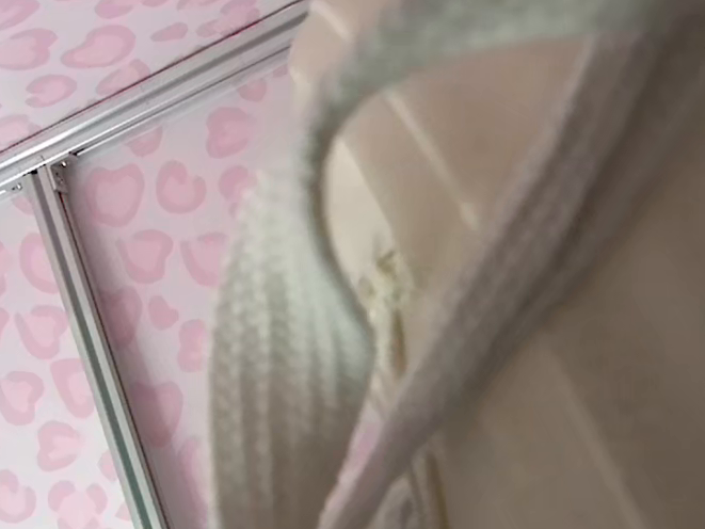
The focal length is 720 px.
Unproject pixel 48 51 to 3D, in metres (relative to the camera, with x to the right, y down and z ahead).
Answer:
(-0.283, -0.184, 0.638)

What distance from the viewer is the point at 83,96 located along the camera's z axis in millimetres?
742

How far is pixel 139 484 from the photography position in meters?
0.737

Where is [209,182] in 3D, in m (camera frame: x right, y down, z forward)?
(-0.161, -0.084, 0.779)

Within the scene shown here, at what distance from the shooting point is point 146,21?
0.660 metres

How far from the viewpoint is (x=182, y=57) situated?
751 millimetres

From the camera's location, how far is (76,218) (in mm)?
793

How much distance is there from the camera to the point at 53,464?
0.779 m

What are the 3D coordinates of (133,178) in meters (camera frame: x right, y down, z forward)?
(-0.249, -0.090, 0.788)

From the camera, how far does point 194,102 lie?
2.563ft

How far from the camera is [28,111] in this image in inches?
28.28

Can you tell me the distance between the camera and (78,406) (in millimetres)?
778
